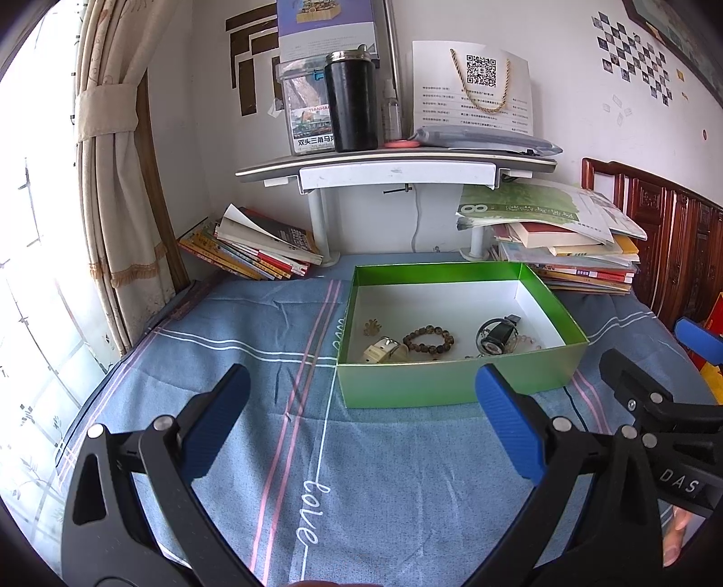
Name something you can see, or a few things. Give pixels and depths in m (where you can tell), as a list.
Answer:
- blue cloth [271,361]: 0.358 m
- cream-strapped watch [384,351]: 0.276 m
- brown bead bracelet [428,340]
- dark round watch [495,337]: 0.309 m
- black tumbler [351,102]: 0.324 m
- small gold ornament [372,326]: 0.383 m

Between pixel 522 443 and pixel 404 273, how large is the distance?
14.19 inches

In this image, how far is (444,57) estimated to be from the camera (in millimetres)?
341

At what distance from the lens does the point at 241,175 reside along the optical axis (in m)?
0.345

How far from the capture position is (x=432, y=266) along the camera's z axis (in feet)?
1.334

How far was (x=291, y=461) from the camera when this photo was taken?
0.756 ft

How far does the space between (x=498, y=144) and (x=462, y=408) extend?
33.7 cm

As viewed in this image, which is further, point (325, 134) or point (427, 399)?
point (325, 134)

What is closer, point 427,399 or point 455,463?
point 455,463

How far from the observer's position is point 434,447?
0.233m

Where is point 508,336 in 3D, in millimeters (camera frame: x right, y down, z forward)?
(189, 63, 318)

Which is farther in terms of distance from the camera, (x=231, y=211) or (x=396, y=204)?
(x=396, y=204)

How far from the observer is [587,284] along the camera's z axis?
0.392 m

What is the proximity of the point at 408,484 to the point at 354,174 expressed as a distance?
0.337 meters

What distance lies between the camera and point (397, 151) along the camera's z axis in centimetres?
31.0

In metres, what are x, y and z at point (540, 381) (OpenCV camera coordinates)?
(0.200, 0.106, 0.251)

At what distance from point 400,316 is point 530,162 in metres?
0.290

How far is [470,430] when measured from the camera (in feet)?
0.794
